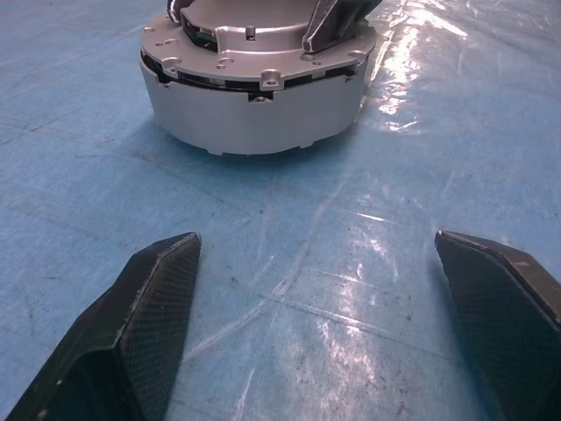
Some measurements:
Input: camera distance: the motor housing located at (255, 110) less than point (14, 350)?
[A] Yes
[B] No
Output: B
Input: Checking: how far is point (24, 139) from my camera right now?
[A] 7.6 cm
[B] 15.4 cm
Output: B
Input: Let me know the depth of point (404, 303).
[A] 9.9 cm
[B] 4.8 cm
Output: A
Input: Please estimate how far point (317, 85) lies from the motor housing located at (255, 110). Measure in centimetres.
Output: 2.3 cm
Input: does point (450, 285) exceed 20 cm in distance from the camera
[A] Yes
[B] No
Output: B
